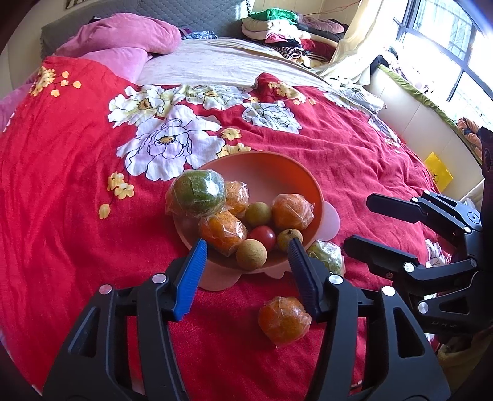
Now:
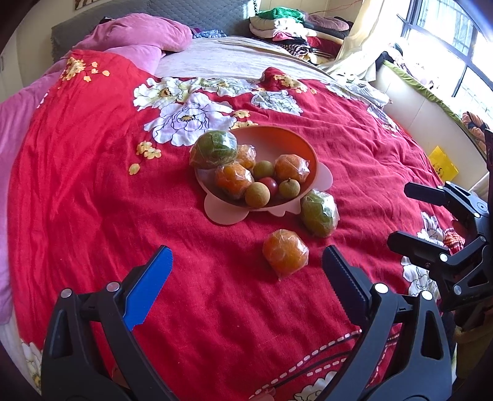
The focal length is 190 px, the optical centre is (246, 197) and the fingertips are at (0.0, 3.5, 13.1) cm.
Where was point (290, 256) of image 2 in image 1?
[291, 332]
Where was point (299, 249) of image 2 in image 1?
[301, 323]
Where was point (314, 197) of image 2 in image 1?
[319, 253]
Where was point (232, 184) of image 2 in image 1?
[220, 242]
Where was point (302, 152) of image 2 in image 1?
[304, 187]
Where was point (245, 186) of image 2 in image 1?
[235, 244]
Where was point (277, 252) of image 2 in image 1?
[275, 330]
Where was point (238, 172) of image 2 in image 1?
[226, 226]
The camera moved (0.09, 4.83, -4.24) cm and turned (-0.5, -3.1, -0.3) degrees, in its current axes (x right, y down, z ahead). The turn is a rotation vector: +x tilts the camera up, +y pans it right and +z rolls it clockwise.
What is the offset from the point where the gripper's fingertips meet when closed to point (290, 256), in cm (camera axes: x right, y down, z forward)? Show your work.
In image 1: (291, 332)
Lens distortion: too large to triangulate
Estimated depth ~ 15.2 cm
Right of the camera ~ 3.8 cm
Down from the camera ~ 5.0 cm
From the fingertips = (right, down, depth) - fingertips = (3.8, 5.0, 15.2) - (0.0, 3.5, 13.1) = (3.8, 1.5, 2.1) cm
Between the fingers? no
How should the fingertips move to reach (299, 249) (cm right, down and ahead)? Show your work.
In image 1: (301, 323)
Lens distortion: too large to triangulate
Estimated depth ~ 15.5 cm
Right of the camera ~ 4.6 cm
Down from the camera ~ 4.5 cm
From the fingertips = (right, down, depth) - fingertips = (4.6, 4.5, 15.5) - (0.0, 3.5, 13.1) = (4.6, 1.0, 2.4) cm
Between the fingers? no
